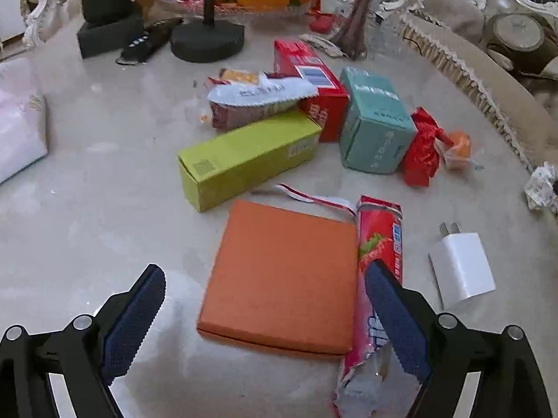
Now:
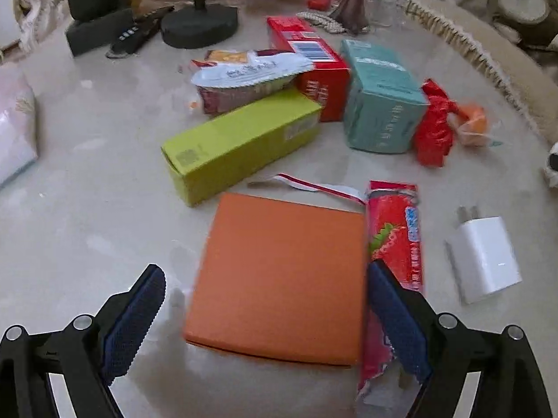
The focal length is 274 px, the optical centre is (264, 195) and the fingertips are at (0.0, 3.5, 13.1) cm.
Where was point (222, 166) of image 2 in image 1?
[232, 176]
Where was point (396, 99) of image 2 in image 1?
[389, 125]
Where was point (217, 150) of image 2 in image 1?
[229, 162]
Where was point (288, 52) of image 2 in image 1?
[295, 76]
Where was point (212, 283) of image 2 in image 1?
[224, 278]
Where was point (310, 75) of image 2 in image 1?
[313, 99]
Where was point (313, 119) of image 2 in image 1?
[314, 139]
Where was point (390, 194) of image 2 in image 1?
[379, 209]
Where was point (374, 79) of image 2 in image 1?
[371, 107]
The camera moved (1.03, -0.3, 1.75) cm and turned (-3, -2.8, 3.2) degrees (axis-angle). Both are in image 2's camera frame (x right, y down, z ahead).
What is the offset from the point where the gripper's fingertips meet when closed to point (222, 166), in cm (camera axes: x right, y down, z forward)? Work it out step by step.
Same point in image 1: (232, 176)
Lens distortion: small
Without the rotation = (232, 176) rotated by (3, 2.8, -3.2) degrees = (244, 163)
Parallax in x = 244 - 222 = 22 px
Pixels from centre = 244 - 264 = -20 px
Depth = (focal length * move right - pixels from centre * move ahead) / parallax = (274 * 1.03 - (-20) * 1.75) / 22 = (282.22 - (-35)) / 22 = 317.22 / 22 = 14.4 cm
Right of the camera = (x - centre x) * depth / focal length = (222 - 264) * 14.4 / 274 = -2.2 cm
Down from the camera = (y - centre y) * depth / focal length = (166 - 195) * 14.4 / 274 = -1.5 cm
From the fingertips = (right, down, depth) - fingertips = (-2.2, -1.5, 14.4) - (0.0, 3.5, 13.1) = (-2.2, -5.0, 1.3) cm
Between the fingers? no
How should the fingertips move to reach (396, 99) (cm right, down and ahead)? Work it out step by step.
Same point in image 1: (389, 125)
Lens distortion: too large to triangulate
Depth: about 14.5 cm
Right of the camera: about 8.1 cm
Down from the camera: about -5.9 cm
From the fingertips = (right, down, depth) - fingertips = (8.1, -5.9, 14.5) - (0.0, 3.5, 13.1) = (8.1, -9.4, 1.4) cm
Between the fingers? no
